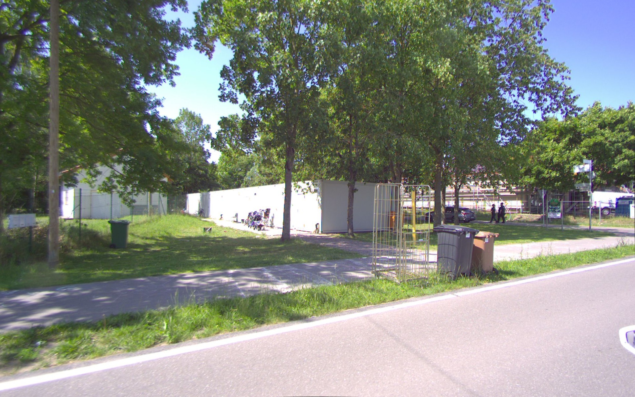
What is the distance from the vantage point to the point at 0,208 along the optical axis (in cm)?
786

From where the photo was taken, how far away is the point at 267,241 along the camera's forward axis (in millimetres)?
13189

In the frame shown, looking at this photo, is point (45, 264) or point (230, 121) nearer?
point (45, 264)

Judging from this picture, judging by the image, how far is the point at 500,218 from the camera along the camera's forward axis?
28.3m

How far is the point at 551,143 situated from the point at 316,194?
23.2 meters

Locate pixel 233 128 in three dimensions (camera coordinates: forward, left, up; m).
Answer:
(14.62, 3.89, 3.10)

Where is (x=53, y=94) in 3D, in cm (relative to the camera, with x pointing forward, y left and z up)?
(778, 637, 244)

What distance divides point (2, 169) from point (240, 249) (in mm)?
6461

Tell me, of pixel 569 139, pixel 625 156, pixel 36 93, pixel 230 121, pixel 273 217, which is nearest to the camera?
pixel 36 93

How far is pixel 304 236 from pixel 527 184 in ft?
98.3

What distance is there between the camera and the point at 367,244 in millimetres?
11152

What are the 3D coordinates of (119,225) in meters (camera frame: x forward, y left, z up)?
(12.46, 7.68, -0.90)

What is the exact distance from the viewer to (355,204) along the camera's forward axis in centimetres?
1965

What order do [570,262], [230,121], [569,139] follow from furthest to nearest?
[569,139] → [230,121] → [570,262]

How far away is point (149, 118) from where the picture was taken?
1346cm

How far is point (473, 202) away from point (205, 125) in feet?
160

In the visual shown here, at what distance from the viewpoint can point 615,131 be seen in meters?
25.8

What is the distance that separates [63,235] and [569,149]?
34.0 metres

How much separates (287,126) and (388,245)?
634 cm

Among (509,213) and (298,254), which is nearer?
(298,254)

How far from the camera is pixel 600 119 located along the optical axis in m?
27.0

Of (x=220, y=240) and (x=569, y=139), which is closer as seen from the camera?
(x=220, y=240)

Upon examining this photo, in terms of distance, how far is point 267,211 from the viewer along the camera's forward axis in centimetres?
2347
